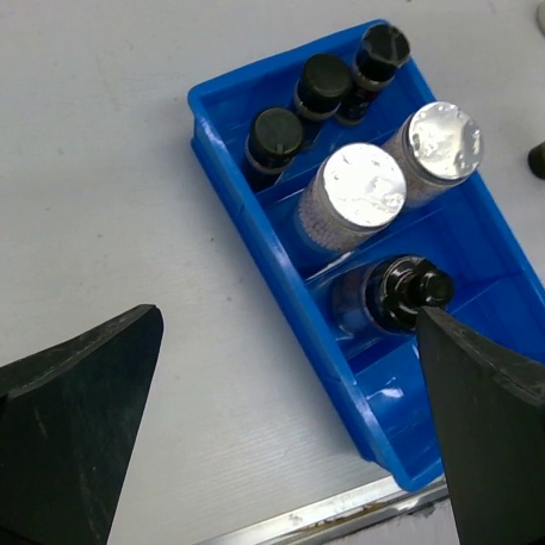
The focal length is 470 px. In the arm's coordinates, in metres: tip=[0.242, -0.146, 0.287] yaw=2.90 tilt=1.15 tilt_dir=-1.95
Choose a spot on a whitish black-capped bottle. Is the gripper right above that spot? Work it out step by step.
Whitish black-capped bottle: at (277, 134)
Spot straight below the gripper: (206, 355)
Error right in the image: about 0.031 m
Error up in the image: about 0.151 m
Image right, in the arm's axes = (cos(yaw), sin(yaw)) = (cos(2.90), sin(2.90)) = (-0.971, 0.239)
Image up, in the arm's axes = (-sin(yaw), cos(yaw)) = (-0.239, -0.971)
Move = error right * image right + error up * image up = 0.031 * (-0.971, 0.239) + 0.151 * (-0.239, -0.971) = (-0.066, -0.139) m
New position = tip + move = (0.242, -0.146) + (-0.066, -0.139) = (0.176, -0.285) m
Distance to move = sqrt((-0.066)^2 + (-0.139)^2) = 0.154 m
Lined up (within 0.02 m)? 0.154 >= 0.02, so no
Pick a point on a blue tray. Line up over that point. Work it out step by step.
Blue tray: at (372, 381)
Spot straight below the gripper: (206, 355)
Error right in the image: about 0.151 m
Error up in the image: about -0.022 m
Image right, in the arm's axes = (cos(yaw), sin(yaw)) = (cos(2.90), sin(2.90)) = (-0.971, 0.239)
Image up, in the arm's axes = (-sin(yaw), cos(yaw)) = (-0.239, -0.971)
Move = error right * image right + error up * image up = 0.151 * (-0.971, 0.239) + (-0.022) * (-0.239, -0.971) = (-0.141, 0.057) m
New position = tip + move = (0.242, -0.146) + (-0.141, 0.057) = (0.101, -0.089) m
Distance to move = sqrt((-0.141)^2 + 0.057^2) = 0.152 m
Lined up before the move (within 0.02 m)? 0.152 >= 0.02, so no
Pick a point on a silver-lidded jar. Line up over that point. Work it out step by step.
Silver-lidded jar: at (435, 148)
Spot straight below the gripper: (206, 355)
Error right in the image: about 0.130 m
Error up in the image: about 0.131 m
Image right, in the arm's axes = (cos(yaw), sin(yaw)) = (cos(2.90), sin(2.90)) = (-0.971, 0.239)
Image up, in the arm's axes = (-sin(yaw), cos(yaw)) = (-0.239, -0.971)
Move = error right * image right + error up * image up = 0.130 * (-0.971, 0.239) + 0.131 * (-0.239, -0.971) = (-0.158, -0.096) m
New position = tip + move = (0.242, -0.146) + (-0.158, -0.096) = (0.084, -0.242) m
Distance to move = sqrt((-0.158)^2 + (-0.096)^2) = 0.185 m
Lined up before the move (within 0.02 m)? 0.185 >= 0.02, so no
